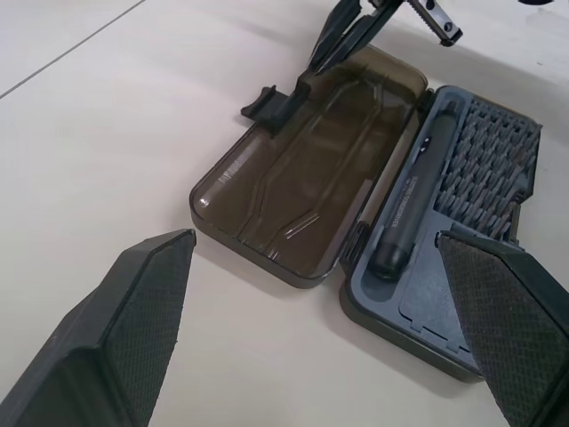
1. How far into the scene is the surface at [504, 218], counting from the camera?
20.5 cm
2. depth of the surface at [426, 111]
25.5 cm
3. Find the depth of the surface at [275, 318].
17.0 cm
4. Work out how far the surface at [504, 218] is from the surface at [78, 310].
21.9 cm
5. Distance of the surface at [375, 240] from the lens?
18.7 cm
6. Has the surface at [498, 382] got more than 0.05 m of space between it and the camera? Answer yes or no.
yes
